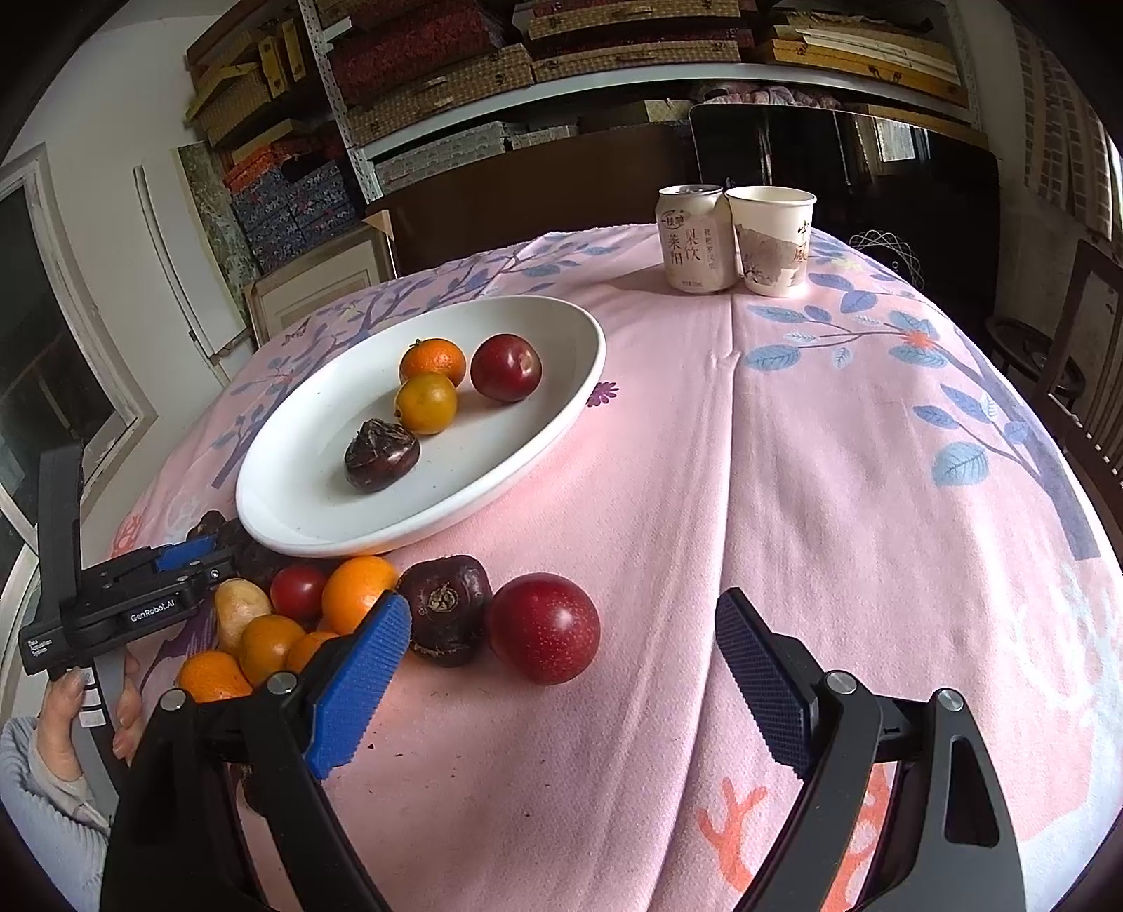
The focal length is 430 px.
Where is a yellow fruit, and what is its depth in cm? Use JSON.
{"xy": [427, 397], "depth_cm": 23.4}
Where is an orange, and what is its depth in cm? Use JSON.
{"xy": [352, 590], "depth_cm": 15.7}
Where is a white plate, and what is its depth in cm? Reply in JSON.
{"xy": [298, 504], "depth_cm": 23.1}
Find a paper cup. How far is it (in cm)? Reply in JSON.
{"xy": [770, 217], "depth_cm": 24.6}
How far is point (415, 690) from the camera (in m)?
0.151
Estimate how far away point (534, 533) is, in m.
0.195
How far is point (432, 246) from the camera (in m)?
1.071
